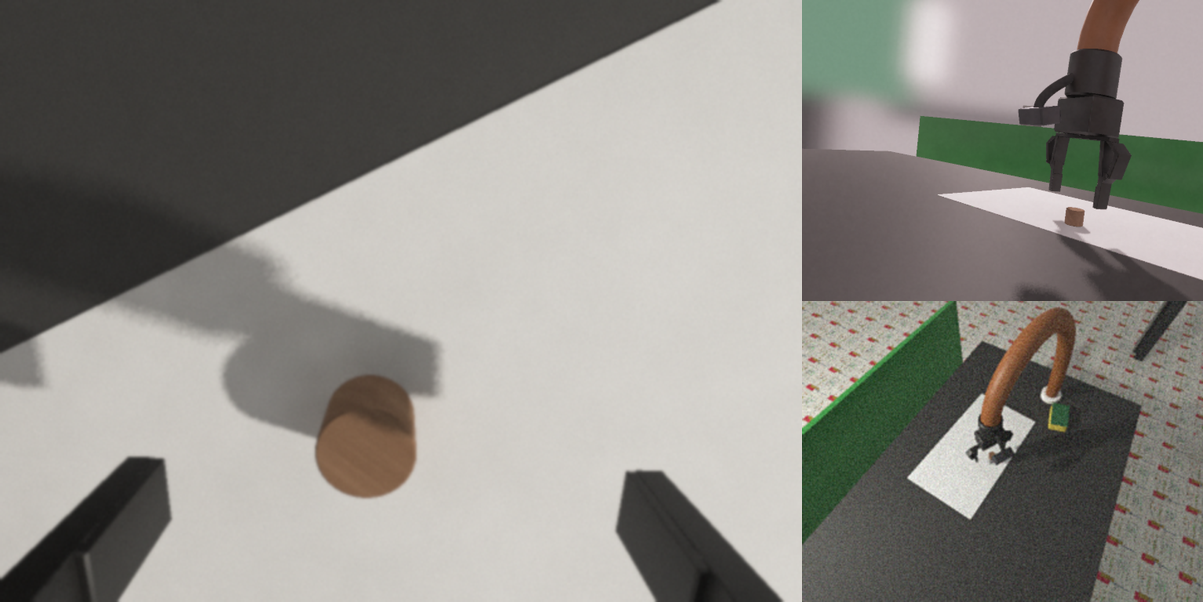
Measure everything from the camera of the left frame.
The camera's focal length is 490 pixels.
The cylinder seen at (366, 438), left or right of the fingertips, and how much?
0.007 m left.
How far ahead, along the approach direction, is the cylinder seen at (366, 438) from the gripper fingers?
0.014 m.
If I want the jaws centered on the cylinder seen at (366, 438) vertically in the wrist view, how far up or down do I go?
0.007 m up.
